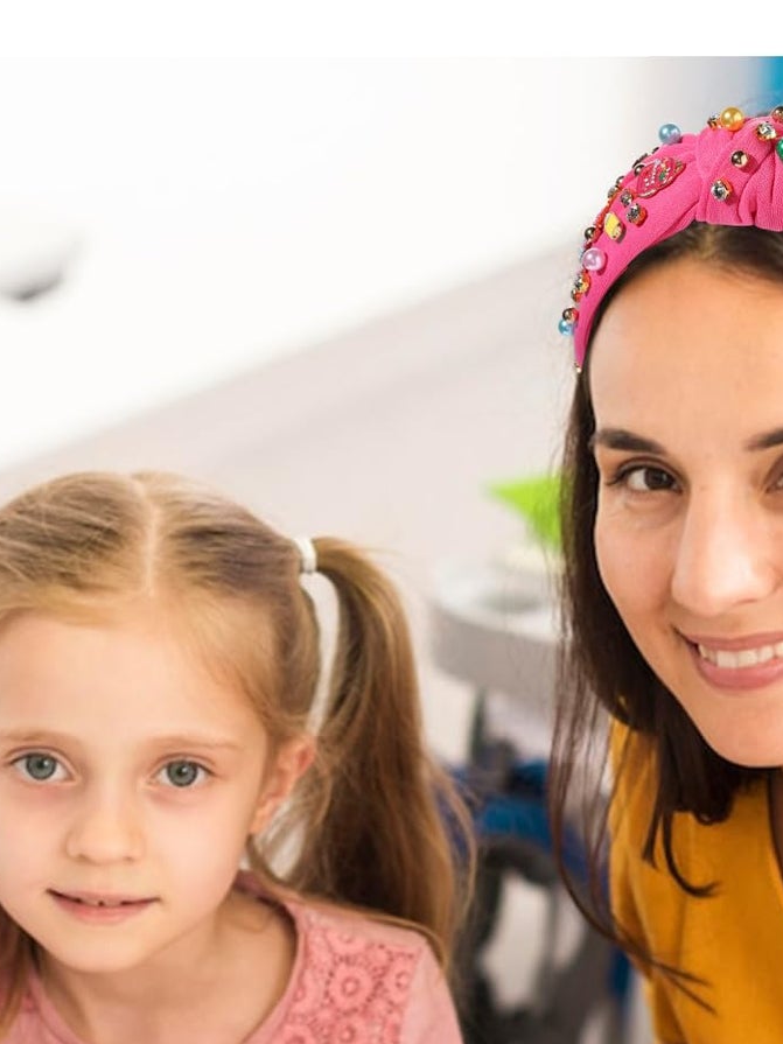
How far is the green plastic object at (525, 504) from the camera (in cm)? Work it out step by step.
Edge pixels: (549, 471), (549, 555)
Actual span ≈ 9.4 cm
Span in pixels = 555 - 471 = 84 px
Focal length ≈ 2250 px
Distance from the camera = focal length * actual span / span in pixels = 2250 * 9.4 / 84 = 251.8 cm
